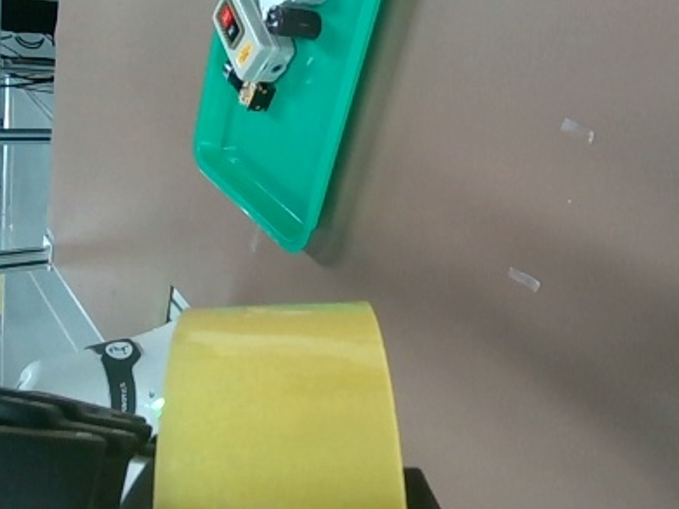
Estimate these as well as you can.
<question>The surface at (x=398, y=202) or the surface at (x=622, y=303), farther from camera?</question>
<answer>The farther one is the surface at (x=398, y=202).</answer>
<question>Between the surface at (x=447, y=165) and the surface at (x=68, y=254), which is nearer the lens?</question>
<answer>It looks like the surface at (x=447, y=165) is nearer.</answer>
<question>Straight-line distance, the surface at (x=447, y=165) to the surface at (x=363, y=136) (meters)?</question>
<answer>0.11m or so.</answer>
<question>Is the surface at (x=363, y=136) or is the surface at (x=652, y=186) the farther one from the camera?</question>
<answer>The surface at (x=363, y=136), it's more distant.</answer>
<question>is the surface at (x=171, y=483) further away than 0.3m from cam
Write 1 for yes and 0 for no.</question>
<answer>0</answer>
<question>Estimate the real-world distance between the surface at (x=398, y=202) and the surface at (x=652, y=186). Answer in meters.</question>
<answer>roughly 0.25m</answer>
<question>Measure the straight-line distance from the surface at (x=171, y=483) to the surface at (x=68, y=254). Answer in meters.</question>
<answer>I'd say 1.40m.</answer>
